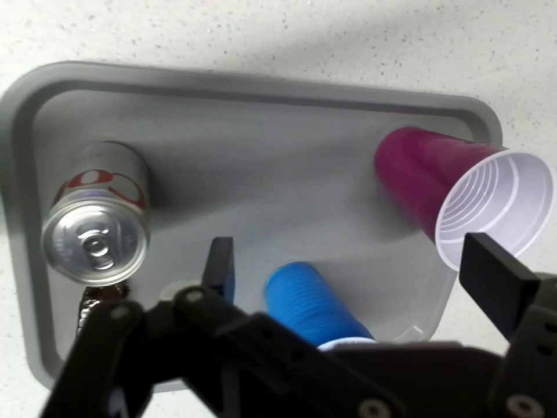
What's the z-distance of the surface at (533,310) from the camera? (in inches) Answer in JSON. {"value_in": 3.9}
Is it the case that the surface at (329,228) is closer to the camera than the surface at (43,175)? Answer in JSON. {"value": false}
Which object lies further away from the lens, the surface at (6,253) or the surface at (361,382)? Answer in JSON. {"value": "surface at (6,253)"}
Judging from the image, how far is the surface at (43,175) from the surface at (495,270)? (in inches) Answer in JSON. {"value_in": 11.7}
